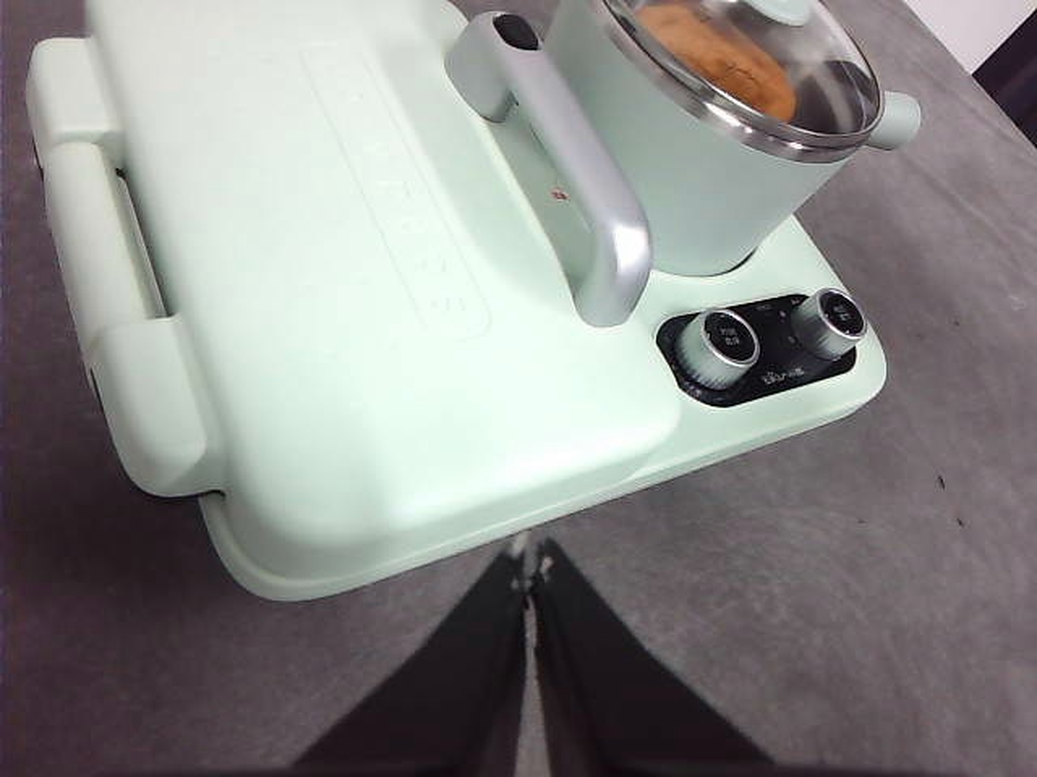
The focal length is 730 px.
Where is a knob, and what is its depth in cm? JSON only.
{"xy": [718, 347], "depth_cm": 32.3}
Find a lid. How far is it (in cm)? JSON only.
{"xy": [772, 65], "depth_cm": 34.4}
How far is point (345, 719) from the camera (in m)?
0.07
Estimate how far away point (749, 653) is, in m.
0.34
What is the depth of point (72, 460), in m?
0.27
